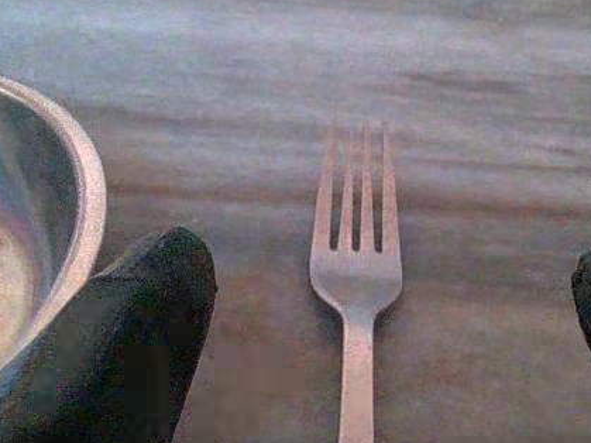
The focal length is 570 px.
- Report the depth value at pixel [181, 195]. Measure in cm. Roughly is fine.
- 16 cm
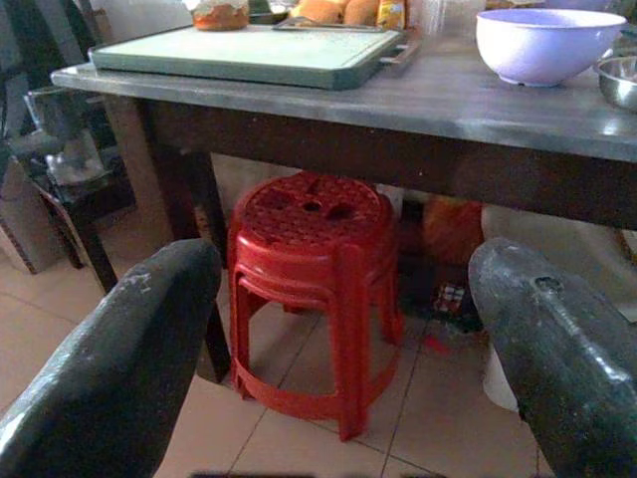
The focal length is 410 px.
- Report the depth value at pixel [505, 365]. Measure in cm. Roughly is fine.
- 9 cm
